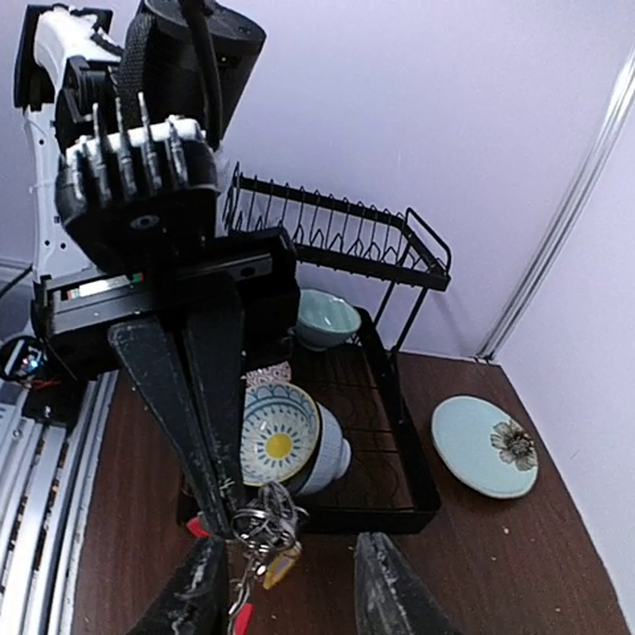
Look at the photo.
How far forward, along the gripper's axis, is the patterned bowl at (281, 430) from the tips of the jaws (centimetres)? Roughly 35.1 centimetres ahead of the tips.
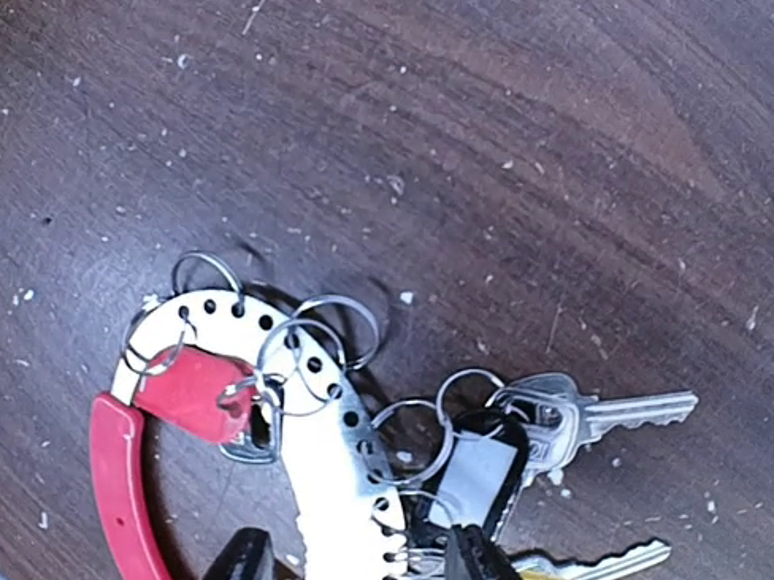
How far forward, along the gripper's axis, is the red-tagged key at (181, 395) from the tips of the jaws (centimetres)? Roughly 4.8 centimetres ahead of the tips.
